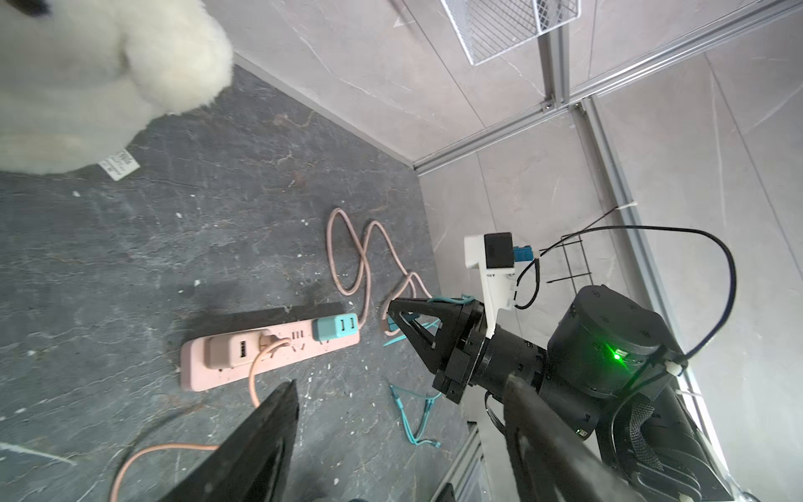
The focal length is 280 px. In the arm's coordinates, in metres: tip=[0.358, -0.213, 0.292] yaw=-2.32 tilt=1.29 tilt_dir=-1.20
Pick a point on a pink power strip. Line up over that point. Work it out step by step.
Pink power strip: at (202, 377)
Going straight down, the gripper lands at: (115, 421)
Error right in the picture ≈ 0.039 m
Error up in the picture ≈ 0.031 m
Picture right, in the arm's axes = (cos(yaw), sin(yaw)) = (cos(-2.32), sin(-2.32)) = (-0.681, -0.732)
Picture up, in the arm's axes = (-sin(yaw), cos(yaw)) = (0.732, -0.681)
Move = error right * picture right + error up * picture up = 0.039 * (-0.681, -0.732) + 0.031 * (0.732, -0.681) = (-0.004, -0.050) m
Goal = tip + move = (0.358, -0.213) + (-0.004, -0.050) = (0.354, -0.263) m
Distance to move = sqrt((-0.004)^2 + (-0.050)^2) = 0.050 m
Lined up already (within 0.02 m)? 0.050 >= 0.02, so no
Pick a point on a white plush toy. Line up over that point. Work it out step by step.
White plush toy: at (104, 65)
Going straight down, the gripper lands at: (115, 421)
Error right in the picture ≈ -0.112 m
Error up in the picture ≈ 0.138 m
Picture right, in the arm's axes = (cos(yaw), sin(yaw)) = (cos(-2.32), sin(-2.32)) = (-0.681, -0.732)
Picture up, in the arm's axes = (-sin(yaw), cos(yaw)) = (0.732, -0.681)
Move = error right * picture right + error up * picture up = -0.112 * (-0.681, -0.732) + 0.138 * (0.732, -0.681) = (0.177, -0.012) m
Goal = tip + move = (0.358, -0.213) + (0.177, -0.012) = (0.535, -0.225) m
Distance to move = sqrt(0.177^2 + (-0.012)^2) = 0.177 m
Lined up already (within 0.02 m)? 0.177 >= 0.02, so no
